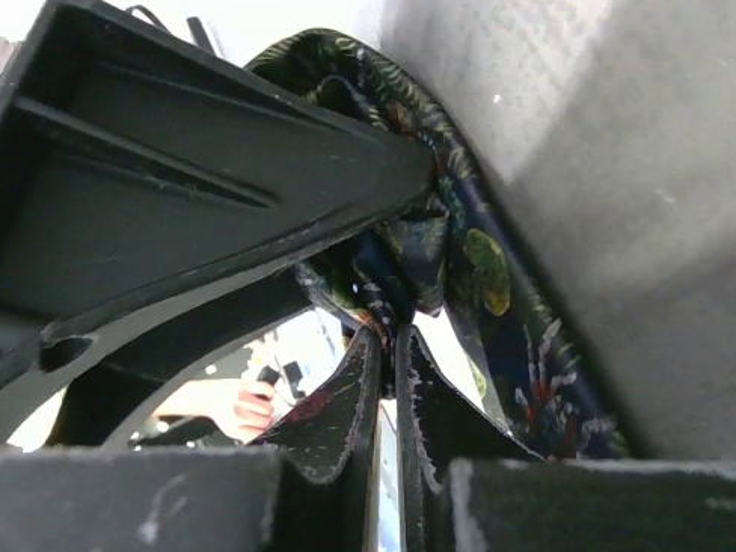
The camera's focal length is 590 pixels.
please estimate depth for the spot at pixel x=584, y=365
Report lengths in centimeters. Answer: 10.4 cm
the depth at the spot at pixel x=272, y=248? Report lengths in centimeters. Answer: 11.4 cm
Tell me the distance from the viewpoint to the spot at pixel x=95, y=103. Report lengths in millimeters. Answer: 119 mm
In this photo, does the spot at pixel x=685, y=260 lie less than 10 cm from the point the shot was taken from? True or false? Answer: true
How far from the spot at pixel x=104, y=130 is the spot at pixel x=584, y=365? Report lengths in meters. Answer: 0.098 m
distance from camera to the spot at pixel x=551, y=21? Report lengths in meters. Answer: 0.079 m
